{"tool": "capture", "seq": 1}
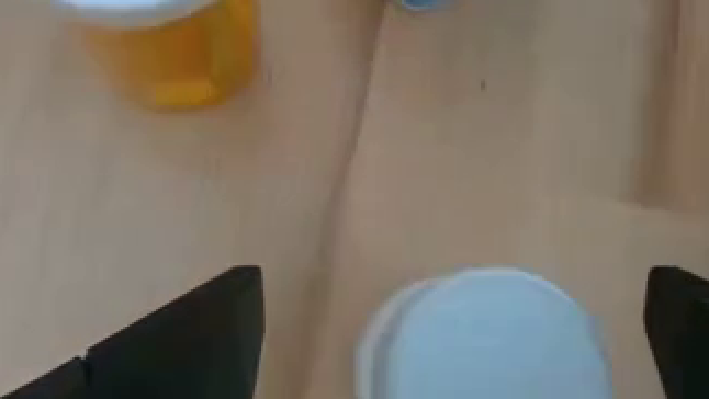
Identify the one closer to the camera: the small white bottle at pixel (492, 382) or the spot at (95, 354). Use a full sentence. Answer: Comparing the small white bottle at pixel (492, 382) and the spot at (95, 354), the smaller distance from the camera belongs to the spot at (95, 354).
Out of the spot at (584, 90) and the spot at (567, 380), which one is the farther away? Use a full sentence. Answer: Comparing how far the spot at (584, 90) and the spot at (567, 380) are from the camera, the farther is the spot at (584, 90).
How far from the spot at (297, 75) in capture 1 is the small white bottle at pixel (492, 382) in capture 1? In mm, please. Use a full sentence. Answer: Measured in 3D, the distance from the small white bottle at pixel (492, 382) in capture 1 to the spot at (297, 75) in capture 1 is 101 millimeters.
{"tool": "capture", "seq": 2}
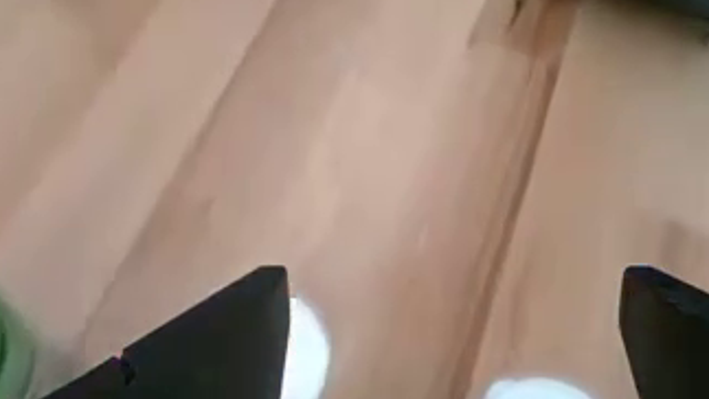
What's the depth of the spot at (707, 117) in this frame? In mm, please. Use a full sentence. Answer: In this image, the depth of the spot at (707, 117) is roughly 339 millimeters.
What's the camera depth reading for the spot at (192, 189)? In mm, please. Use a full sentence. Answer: Measured from the camera, the spot at (192, 189) is 289 millimeters away.
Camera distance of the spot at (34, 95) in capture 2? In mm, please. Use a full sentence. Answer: The spot at (34, 95) in capture 2 appears at a camera distance of 300 millimeters.
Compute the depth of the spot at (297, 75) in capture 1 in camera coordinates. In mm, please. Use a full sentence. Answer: The spot at (297, 75) in capture 1 sits 176 millimeters from the camera.
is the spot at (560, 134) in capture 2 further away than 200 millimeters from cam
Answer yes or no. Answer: Yes
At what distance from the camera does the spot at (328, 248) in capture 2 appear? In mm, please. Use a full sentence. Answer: The camera sees the spot at (328, 248) in capture 2 at a depth of 285 millimeters.
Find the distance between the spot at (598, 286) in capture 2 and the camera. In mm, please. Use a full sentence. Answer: Judging by eye, the spot at (598, 286) in capture 2 is 291 millimeters from the camera.
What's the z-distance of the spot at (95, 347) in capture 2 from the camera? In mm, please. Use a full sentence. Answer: The distance between the lens and the spot at (95, 347) in capture 2 is 258 millimeters.
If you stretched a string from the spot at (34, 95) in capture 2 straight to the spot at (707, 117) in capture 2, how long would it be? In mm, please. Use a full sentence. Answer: The spot at (707, 117) in capture 2 lies at a distance from the spot at (34, 95) in capture 2 of about 309 millimeters.
